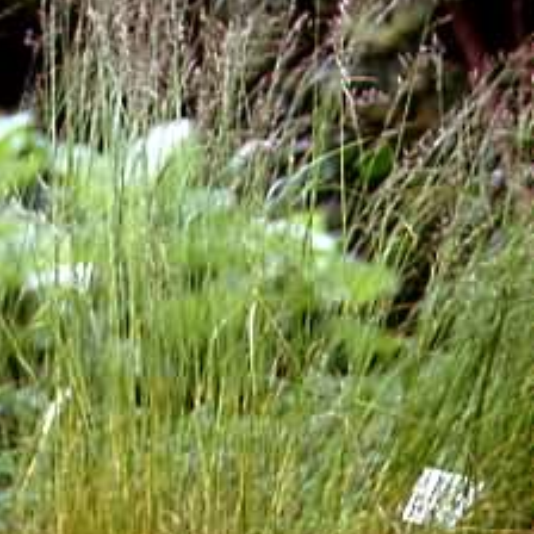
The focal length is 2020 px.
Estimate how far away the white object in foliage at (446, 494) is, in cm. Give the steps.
Opposite edges: (448, 470), (425, 526)
Actual span ~ 8.3 cm
Span in pixels = sqrt((448 - 425)**2 + (526 - 470)**2) = 61 px
Depth = focal length * actual span / span in pixels = 2020 * 8.3 / 61 = 274.9 cm
